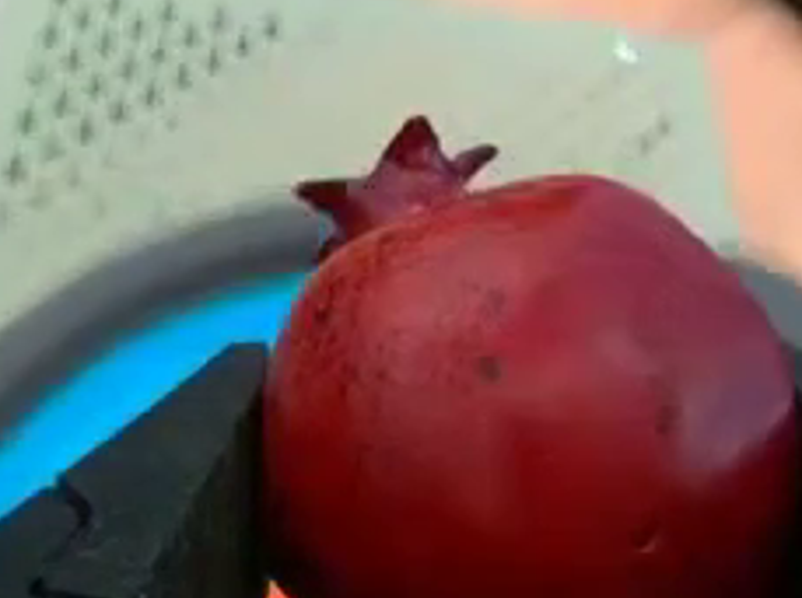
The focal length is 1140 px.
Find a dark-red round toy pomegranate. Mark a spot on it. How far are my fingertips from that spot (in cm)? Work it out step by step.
Where the fingertips would meet: pixel (516, 385), depth ~ 11.0 cm
Dark-red round toy pomegranate: pixel (530, 421), depth ~ 8.4 cm
Ahead = object depth - fingertip depth = 8.4 - 11.0 = -2.6 cm
Right of the fingertips ~ -0.1 cm
Down from the fingertips ~ -0.2 cm
Straight-line distance = sqrt(ahead**2 + right**2 + down**2) = sqrt((-2.6)**2 + (-0.1)**2 + (-0.2)**2) = 2.6 cm
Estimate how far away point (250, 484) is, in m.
0.09
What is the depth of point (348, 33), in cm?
36.5
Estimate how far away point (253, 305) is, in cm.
22.6
